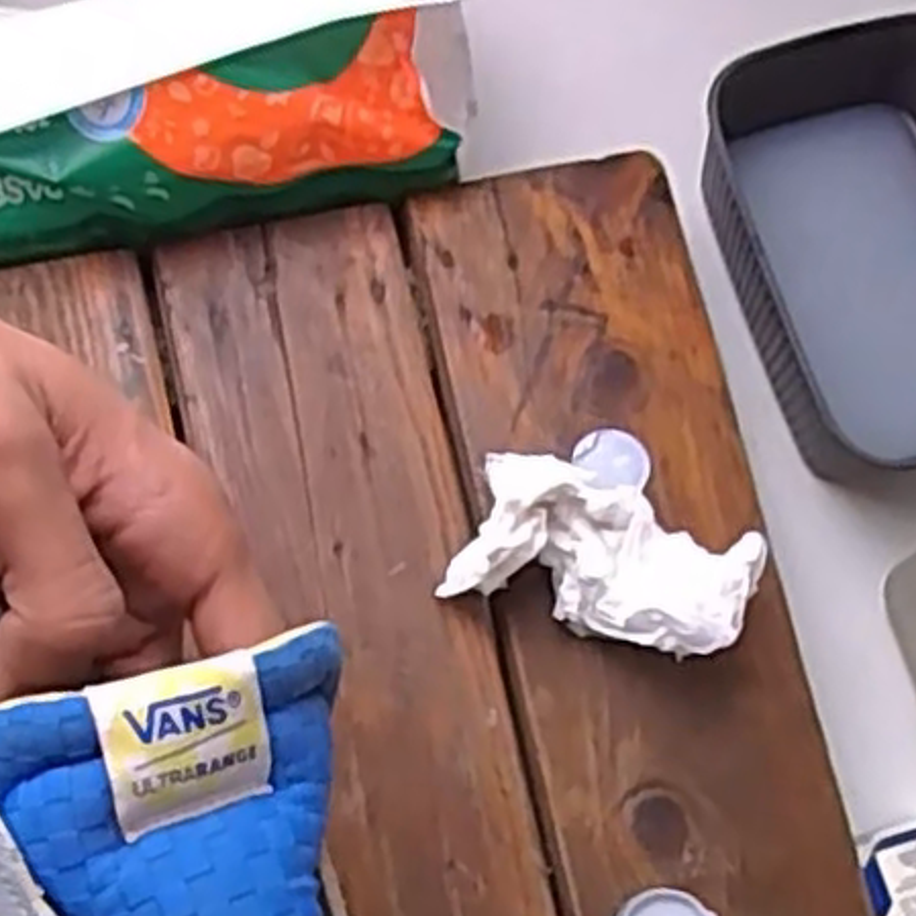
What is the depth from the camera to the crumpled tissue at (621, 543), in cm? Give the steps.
Edge pixels: (482, 520), (754, 595)
Physical span parallel to the image plane ≈ 9.3 cm
Apparent span = √((754 - 482)² + (595 - 520)²) = 282 px
Focal length ≈ 1280 px
Depth = focal length · physical span / apparent span = 1280 · 9.3 / 282 = 42.2 cm
